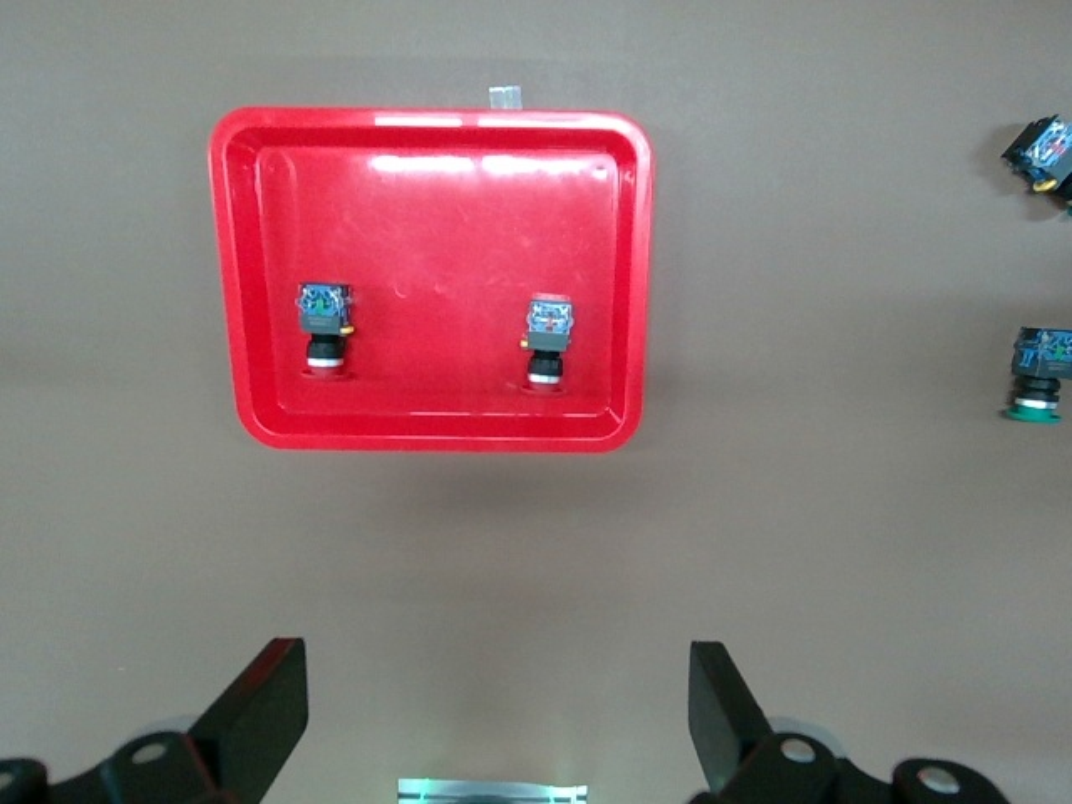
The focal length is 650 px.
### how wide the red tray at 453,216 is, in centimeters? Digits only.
32.8

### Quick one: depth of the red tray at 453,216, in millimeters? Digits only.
516

